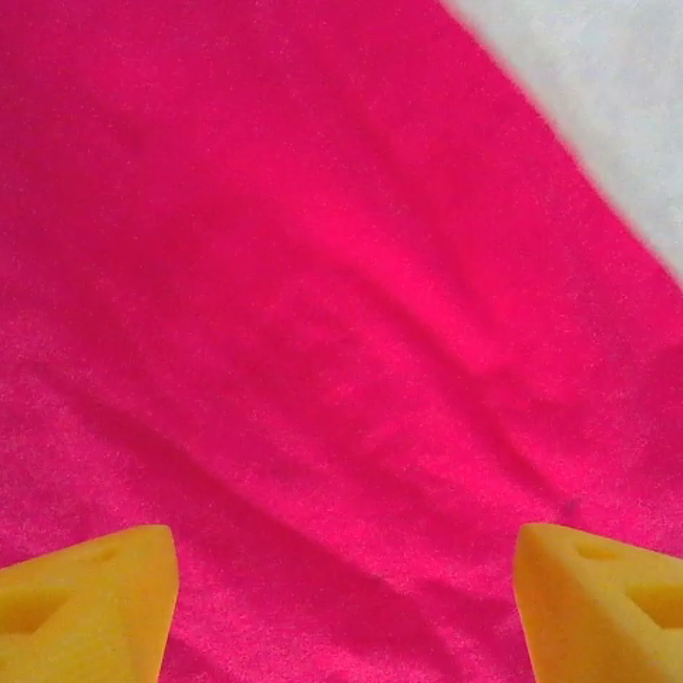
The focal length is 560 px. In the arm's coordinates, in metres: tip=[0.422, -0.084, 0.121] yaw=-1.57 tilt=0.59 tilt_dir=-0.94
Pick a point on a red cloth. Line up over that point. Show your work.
Red cloth: at (261, 278)
Where the gripper would land: (197, 421)
Gap right in the picture ≈ 0.022 m
Gap up in the picture ≈ 0.045 m
Picture right, in the arm's axes = (cos(yaw), sin(yaw)) = (cos(-1.57), sin(-1.57)) = (0.001, -1.000)
Picture up, in the arm's axes = (-sin(yaw), cos(yaw)) = (1.000, 0.001)
Move = gap right × picture right + gap up × picture up = 0.022 × (0.001, -1.000) + 0.045 × (1.000, 0.001) = (0.045, -0.022) m
Target = tip + move = (0.422, -0.084) + (0.045, -0.022) = (0.467, -0.106) m
Distance to move = √(0.045² + (-0.022)²) = 0.050 m
Already lined up (within 0.02 m)? 0.050 ≥ 0.02, so no
